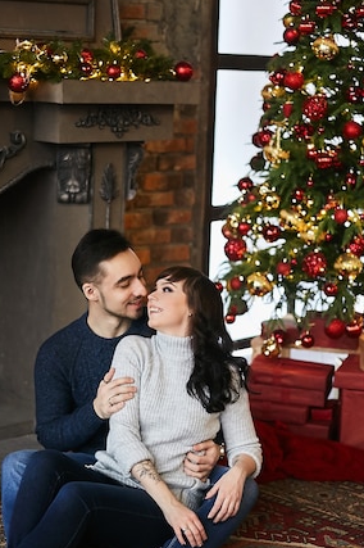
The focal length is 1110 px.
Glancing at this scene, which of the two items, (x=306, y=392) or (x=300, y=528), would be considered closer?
(x=300, y=528)

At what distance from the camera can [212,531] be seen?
9.84 feet

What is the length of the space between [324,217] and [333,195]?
0.42 feet

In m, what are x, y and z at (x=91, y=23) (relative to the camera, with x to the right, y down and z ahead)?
(-0.35, -0.97, 4.29)

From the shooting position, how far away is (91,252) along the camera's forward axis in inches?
126

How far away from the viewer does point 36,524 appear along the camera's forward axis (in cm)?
285

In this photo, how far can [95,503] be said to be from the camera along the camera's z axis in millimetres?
2844

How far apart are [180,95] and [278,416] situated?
1.31 metres

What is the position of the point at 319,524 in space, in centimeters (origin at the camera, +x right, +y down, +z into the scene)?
(44, 79, 355)

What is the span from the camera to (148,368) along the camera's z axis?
301 cm

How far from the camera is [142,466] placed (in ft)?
9.56

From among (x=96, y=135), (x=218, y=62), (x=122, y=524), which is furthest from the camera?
(x=218, y=62)

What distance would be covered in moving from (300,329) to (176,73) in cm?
117

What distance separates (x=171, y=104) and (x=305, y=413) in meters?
1.31

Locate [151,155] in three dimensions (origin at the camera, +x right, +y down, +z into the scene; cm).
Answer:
(-14, -54, 507)

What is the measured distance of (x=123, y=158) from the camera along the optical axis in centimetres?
429

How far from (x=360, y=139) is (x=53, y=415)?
204 centimetres

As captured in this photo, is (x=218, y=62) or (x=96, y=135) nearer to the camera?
(x=96, y=135)

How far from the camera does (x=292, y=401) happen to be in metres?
4.37

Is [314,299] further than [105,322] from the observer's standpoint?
Yes

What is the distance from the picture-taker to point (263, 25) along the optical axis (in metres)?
5.81

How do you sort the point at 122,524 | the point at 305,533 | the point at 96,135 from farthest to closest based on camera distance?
the point at 96,135, the point at 305,533, the point at 122,524

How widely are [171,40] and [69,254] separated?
133cm
